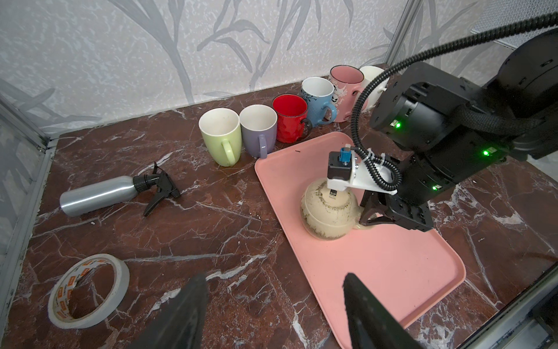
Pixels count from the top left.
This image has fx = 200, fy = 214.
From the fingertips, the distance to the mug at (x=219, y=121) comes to 39.5 cm.
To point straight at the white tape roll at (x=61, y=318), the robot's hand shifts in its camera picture down.
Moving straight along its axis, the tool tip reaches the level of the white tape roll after 10.4 cm.
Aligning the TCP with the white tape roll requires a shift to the left.
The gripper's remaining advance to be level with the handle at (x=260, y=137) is 34.8 cm.
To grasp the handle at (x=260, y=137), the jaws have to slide left.
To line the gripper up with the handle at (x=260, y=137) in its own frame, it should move 3.2 cm left and 3.6 cm down.
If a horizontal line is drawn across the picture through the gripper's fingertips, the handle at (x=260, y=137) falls above it.
